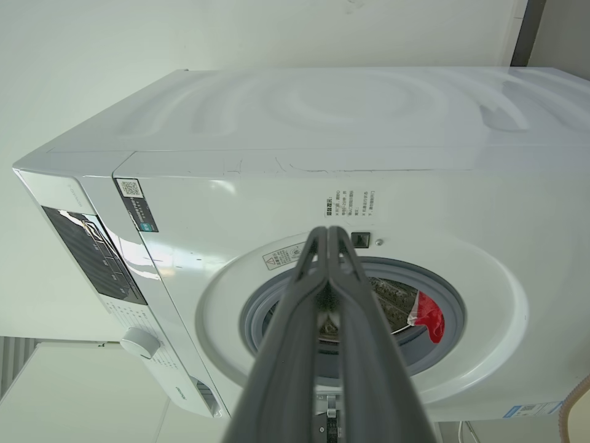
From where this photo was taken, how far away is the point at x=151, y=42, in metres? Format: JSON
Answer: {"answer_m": 0.796}
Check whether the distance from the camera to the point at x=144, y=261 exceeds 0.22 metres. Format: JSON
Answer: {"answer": true}
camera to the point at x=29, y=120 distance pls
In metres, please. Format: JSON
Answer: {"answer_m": 0.949}
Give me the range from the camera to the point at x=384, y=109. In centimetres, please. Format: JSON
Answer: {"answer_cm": 41.8}
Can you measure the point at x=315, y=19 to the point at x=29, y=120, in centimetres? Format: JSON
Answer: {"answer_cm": 89.3}
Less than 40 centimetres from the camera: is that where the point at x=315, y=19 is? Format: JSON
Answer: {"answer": false}
